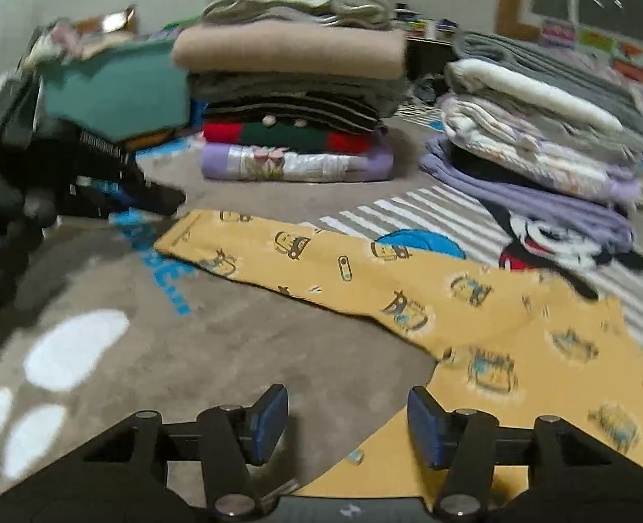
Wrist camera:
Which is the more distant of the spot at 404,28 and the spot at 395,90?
The spot at 404,28
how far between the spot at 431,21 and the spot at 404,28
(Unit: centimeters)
Around 13.3 centimeters
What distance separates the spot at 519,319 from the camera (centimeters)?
Around 22.8 centimeters
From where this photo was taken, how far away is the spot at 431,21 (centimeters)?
Around 142.3 centimeters
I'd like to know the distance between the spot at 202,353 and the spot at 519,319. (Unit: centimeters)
Around 20.0 centimeters
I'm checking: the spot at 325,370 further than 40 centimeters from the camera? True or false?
False
